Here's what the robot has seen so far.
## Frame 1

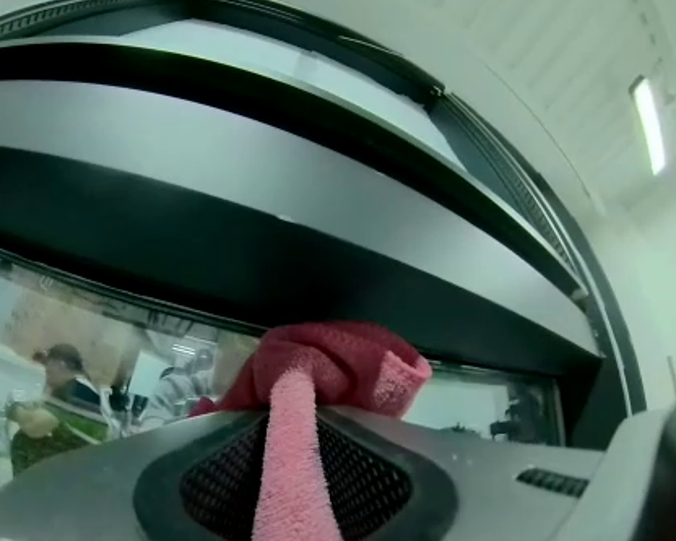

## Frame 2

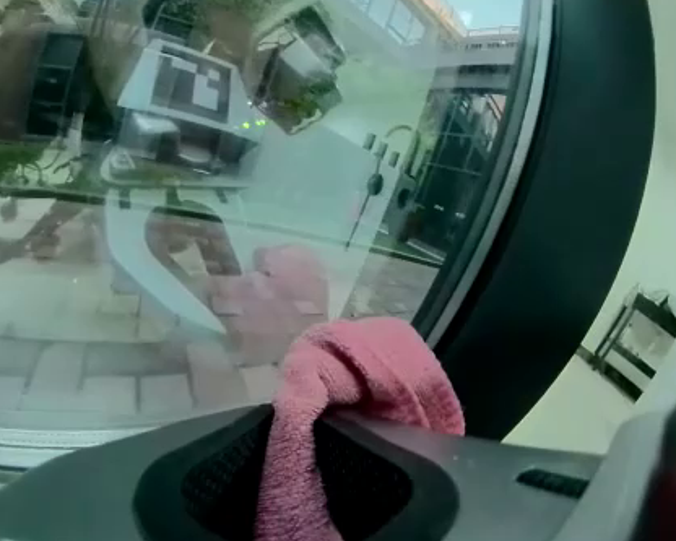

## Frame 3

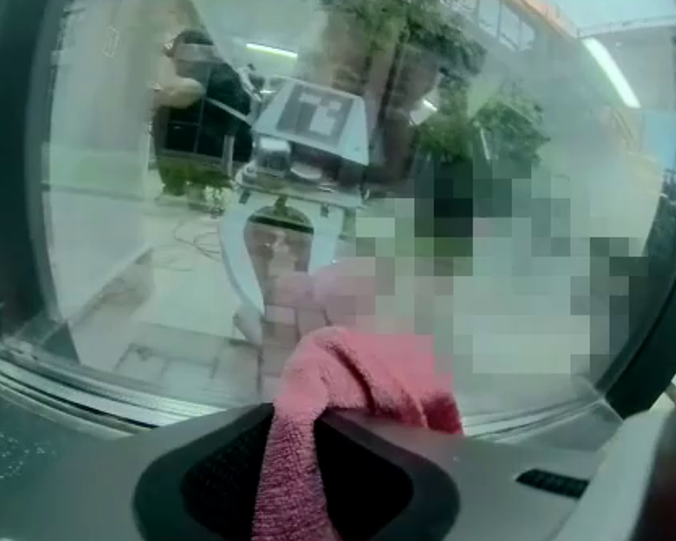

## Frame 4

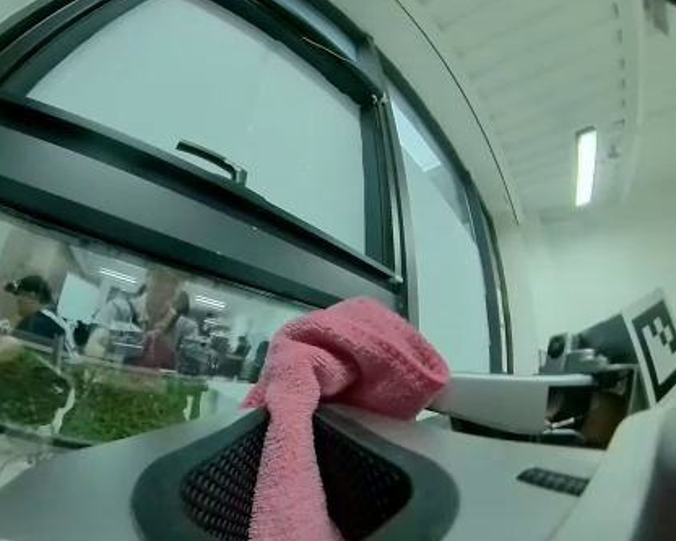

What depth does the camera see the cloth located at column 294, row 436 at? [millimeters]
86
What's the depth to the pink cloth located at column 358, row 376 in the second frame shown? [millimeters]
94
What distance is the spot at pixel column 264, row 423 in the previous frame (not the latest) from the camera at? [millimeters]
83
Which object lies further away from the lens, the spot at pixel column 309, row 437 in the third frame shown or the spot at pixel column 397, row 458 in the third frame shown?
spot at pixel column 309, row 437 in the third frame shown
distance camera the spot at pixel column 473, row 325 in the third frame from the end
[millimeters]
222
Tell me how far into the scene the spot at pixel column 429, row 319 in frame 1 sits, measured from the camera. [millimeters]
123
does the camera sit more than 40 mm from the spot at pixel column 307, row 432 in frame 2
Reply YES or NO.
YES
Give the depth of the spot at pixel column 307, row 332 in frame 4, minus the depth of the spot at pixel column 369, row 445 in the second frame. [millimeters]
45
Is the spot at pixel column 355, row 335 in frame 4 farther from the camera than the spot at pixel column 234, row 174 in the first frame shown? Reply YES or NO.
YES
